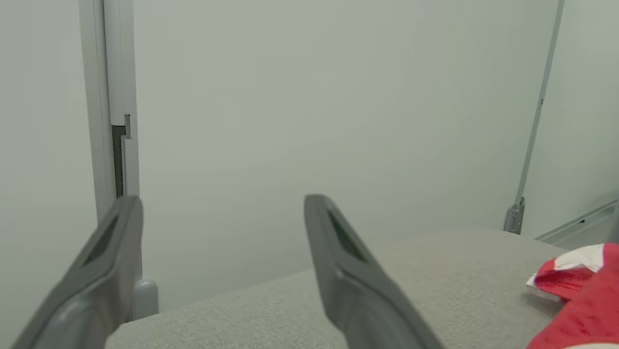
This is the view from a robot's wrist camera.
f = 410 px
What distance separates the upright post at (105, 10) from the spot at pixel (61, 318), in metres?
They're about 0.55m apart.
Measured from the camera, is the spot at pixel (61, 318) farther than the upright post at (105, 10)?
nope
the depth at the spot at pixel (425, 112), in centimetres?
Roughly 91cm.
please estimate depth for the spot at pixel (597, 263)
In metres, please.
Depth: 0.41m.
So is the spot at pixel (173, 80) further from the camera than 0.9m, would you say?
nope
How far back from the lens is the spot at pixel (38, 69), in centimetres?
The depth is 47cm.
